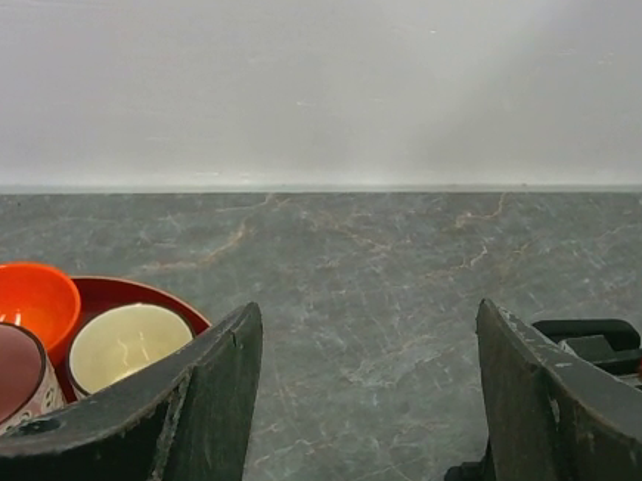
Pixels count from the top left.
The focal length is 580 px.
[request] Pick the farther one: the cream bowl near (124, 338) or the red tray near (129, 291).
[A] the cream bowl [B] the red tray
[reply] B
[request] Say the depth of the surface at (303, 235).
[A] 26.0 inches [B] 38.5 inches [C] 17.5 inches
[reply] A
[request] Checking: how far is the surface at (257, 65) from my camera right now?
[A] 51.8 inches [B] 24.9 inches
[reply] B
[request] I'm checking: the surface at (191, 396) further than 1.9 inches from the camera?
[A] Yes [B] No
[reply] A
